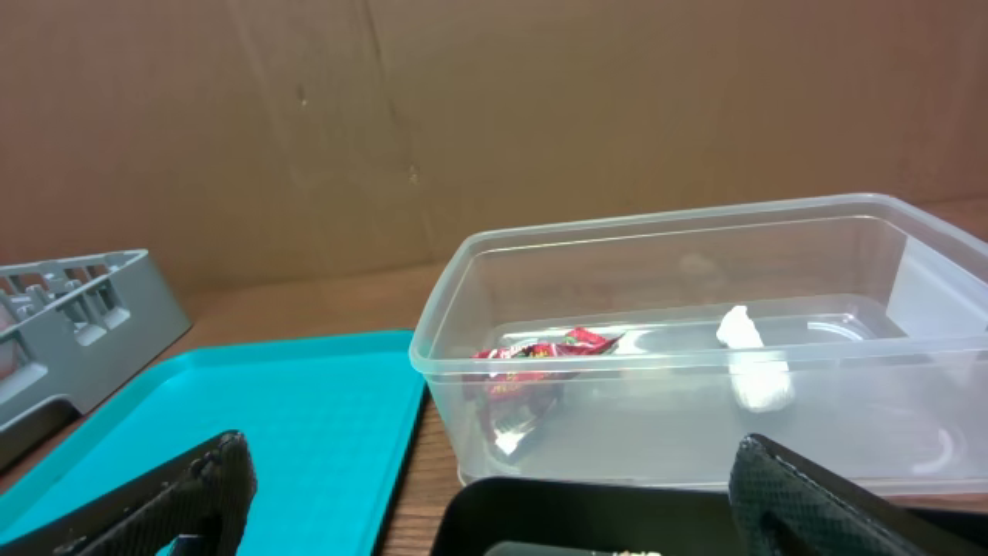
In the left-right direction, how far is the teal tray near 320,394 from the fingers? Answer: 0.148 metres to the left
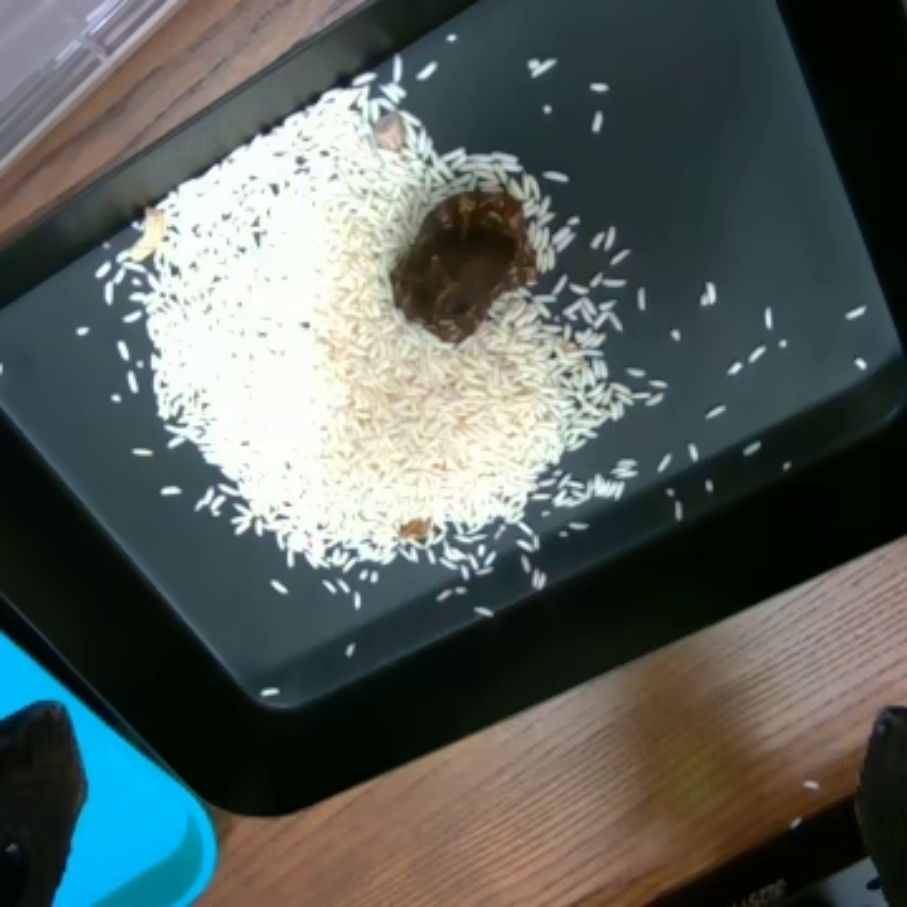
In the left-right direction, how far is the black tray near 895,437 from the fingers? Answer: 0.133 metres to the right
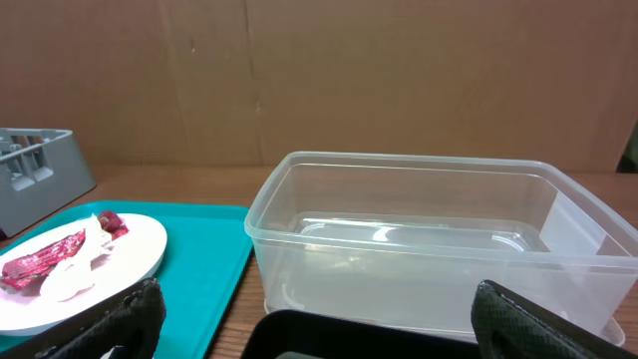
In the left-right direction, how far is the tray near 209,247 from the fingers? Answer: 0.137 metres to the left
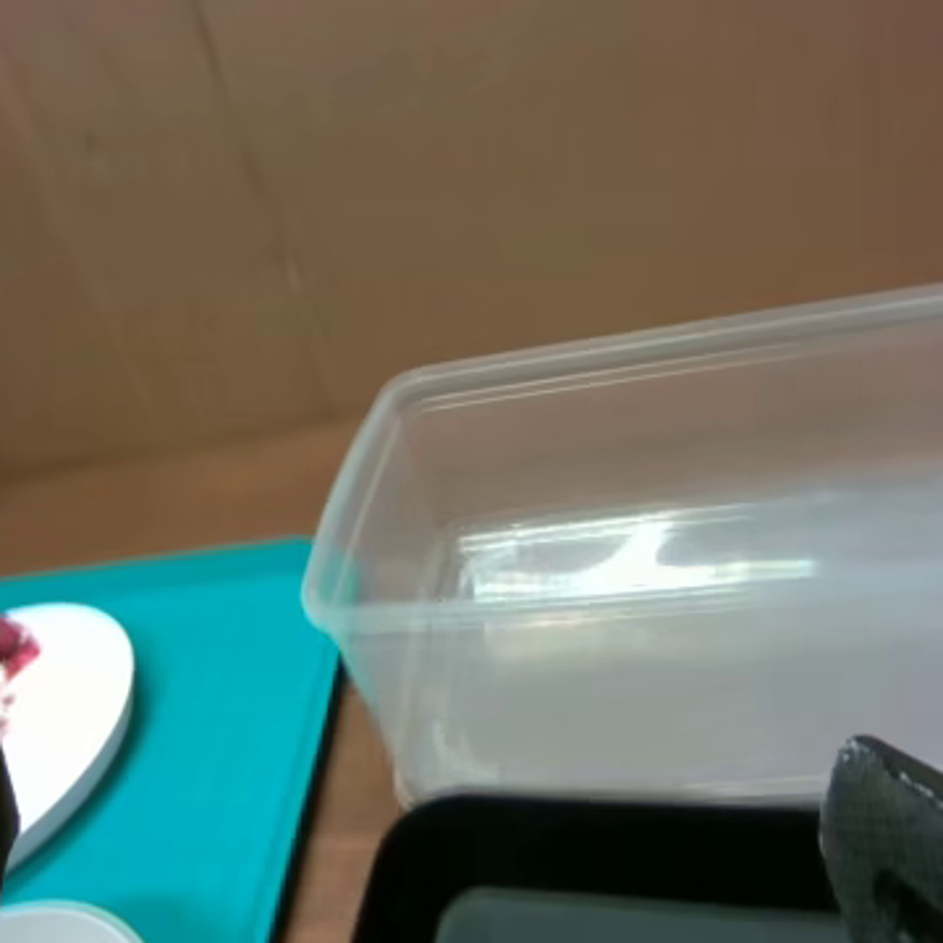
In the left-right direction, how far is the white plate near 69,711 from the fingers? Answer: 0.168 metres to the left
